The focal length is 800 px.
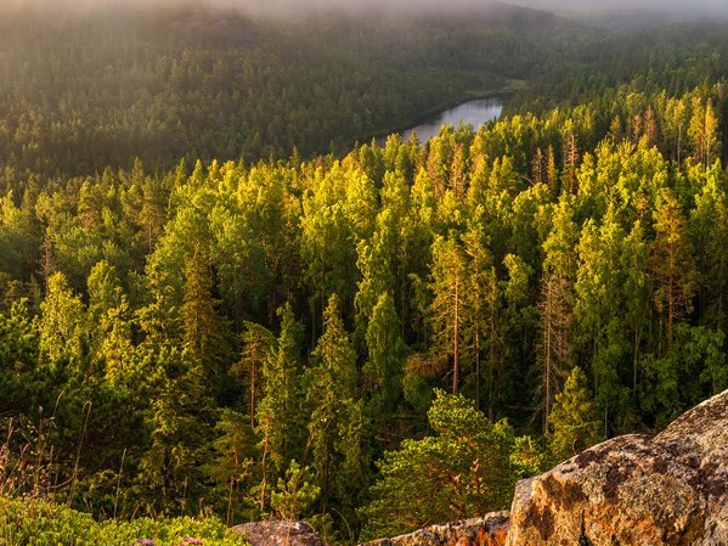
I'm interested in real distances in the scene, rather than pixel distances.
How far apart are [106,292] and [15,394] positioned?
5036cm

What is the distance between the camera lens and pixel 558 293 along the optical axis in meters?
60.3

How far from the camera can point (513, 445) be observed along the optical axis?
34.6 meters

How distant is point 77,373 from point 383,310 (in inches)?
1331

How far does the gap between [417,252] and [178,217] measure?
2409 centimetres

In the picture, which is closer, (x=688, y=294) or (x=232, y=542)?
(x=232, y=542)

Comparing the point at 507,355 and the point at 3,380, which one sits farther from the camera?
the point at 507,355

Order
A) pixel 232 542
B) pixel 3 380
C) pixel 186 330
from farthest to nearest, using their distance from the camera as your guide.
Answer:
pixel 186 330, pixel 3 380, pixel 232 542

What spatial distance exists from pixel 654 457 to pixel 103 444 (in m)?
25.3

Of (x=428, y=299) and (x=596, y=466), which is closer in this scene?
(x=596, y=466)

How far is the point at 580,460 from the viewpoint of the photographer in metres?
10.4

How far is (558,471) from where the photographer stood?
34.0ft

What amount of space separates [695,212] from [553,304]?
24.5 metres

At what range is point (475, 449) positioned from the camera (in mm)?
29915

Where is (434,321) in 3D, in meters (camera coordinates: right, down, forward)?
(5.94, 3.98, 64.77)

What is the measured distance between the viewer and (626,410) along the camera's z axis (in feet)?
210

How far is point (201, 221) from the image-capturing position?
268ft

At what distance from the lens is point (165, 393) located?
3952 cm

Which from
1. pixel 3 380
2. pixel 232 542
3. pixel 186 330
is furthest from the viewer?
pixel 186 330

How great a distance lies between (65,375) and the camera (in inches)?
1126

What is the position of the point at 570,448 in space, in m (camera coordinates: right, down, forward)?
(11.68, 9.89, 43.63)

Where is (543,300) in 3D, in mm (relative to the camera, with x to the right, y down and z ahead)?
(15014, 2347, 64934)

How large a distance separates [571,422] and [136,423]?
79.2 ft
